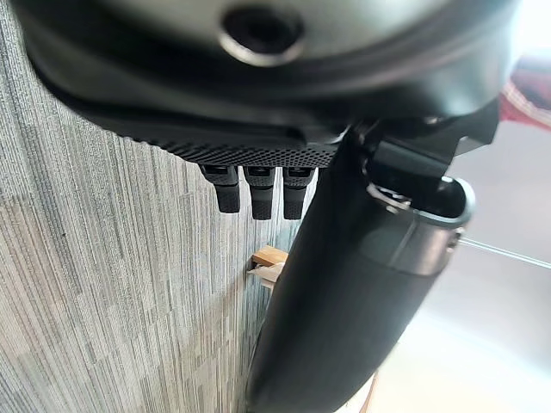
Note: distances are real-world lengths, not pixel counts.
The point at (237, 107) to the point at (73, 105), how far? 3.5 cm.
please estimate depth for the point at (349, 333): 6.5 cm.
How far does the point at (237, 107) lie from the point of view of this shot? 5.2 cm.
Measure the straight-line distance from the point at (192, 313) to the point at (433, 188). 124.0 cm.
